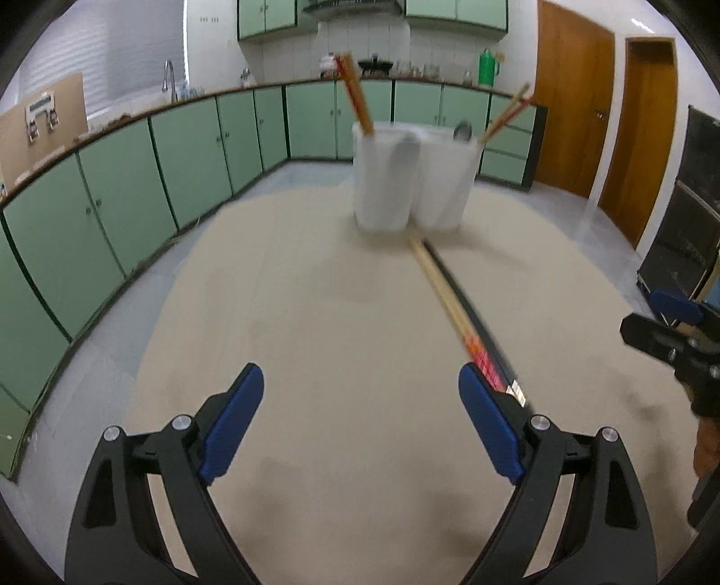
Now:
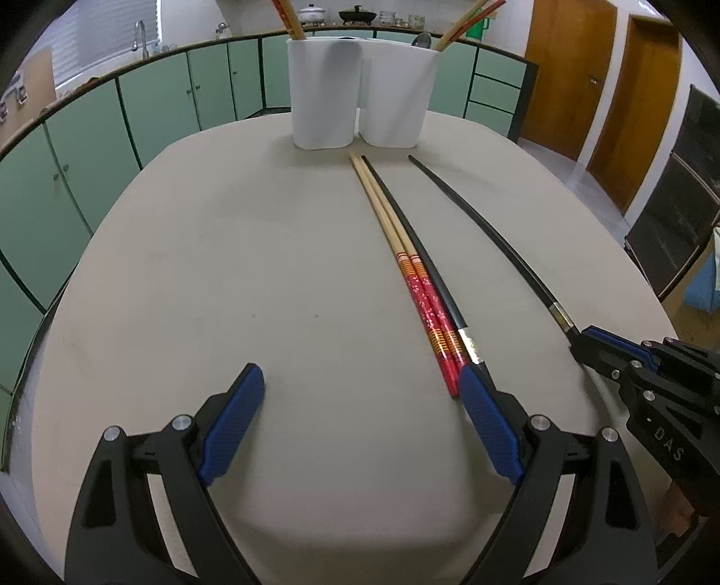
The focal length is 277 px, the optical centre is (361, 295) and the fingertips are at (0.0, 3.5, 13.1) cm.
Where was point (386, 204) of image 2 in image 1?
[449, 290]
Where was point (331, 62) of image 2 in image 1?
[396, 160]
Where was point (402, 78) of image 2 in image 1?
[452, 172]
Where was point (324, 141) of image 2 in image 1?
[386, 226]
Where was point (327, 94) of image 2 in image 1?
[393, 187]
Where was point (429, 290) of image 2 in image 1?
[490, 361]
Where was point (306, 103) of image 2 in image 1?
[373, 194]
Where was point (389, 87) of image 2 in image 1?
[440, 180]
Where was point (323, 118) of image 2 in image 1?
[387, 207]
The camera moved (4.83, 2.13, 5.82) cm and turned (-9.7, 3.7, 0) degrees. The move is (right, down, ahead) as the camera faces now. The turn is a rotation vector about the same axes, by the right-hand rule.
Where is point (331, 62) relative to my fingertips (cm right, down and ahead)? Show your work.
Match in image 1: (396, 160)
Lens distortion: too large to triangulate
Depth by eye ~ 17.9 cm
Right of the camera ~ -2.6 cm
Down from the camera ~ -20.6 cm
From the fingertips = (right, down, depth) - fingertips = (-2.6, -20.6, 17.9) - (0.0, 3.5, 13.1) = (-2.6, -24.1, 4.8) cm
Between the fingers? no
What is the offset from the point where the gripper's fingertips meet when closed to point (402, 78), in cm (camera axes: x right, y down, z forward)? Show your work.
Match in image 1: (452, 172)
Lens distortion: too large to triangulate
Depth by eye ~ 20.4 cm
Right of the camera ~ 4.0 cm
Down from the camera ~ -20.9 cm
From the fingertips = (right, down, depth) - fingertips = (4.0, -20.9, 20.4) - (0.0, 3.5, 13.1) = (4.0, -24.4, 7.3) cm
Between the fingers? no
